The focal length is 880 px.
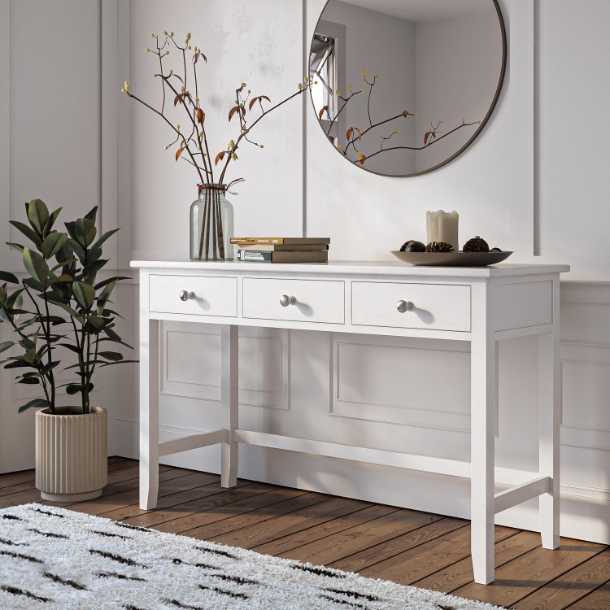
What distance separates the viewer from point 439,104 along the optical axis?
304cm

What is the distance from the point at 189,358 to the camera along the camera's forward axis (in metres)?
3.80

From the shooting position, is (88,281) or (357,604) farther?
(88,281)

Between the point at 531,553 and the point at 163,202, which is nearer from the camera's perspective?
the point at 531,553

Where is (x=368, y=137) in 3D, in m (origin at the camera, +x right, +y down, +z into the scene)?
(0.23, -0.61, 3.22)

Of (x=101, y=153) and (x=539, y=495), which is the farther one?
(x=101, y=153)

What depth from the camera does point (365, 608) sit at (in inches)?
85.6

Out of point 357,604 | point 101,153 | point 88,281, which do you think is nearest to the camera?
point 357,604

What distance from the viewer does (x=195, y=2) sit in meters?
3.74

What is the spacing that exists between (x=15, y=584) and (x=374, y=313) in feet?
4.01

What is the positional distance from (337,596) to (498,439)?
96cm

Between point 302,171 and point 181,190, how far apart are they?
2.10 feet

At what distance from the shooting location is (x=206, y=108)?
3.71 m

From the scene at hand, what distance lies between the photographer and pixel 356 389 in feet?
10.8

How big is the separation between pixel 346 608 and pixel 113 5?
2941 mm

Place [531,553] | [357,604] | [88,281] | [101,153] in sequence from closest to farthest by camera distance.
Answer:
[357,604], [531,553], [88,281], [101,153]

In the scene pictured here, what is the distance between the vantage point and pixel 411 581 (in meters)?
2.42

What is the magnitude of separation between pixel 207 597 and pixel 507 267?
3.91ft

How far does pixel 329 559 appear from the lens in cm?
260

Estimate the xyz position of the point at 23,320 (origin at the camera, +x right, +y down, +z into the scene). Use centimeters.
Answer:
(-119, 7, 374)

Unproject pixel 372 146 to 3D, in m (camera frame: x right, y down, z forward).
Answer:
(0.24, -0.57, 3.21)

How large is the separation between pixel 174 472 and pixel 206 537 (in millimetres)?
958

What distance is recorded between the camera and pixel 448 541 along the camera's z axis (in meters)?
2.79
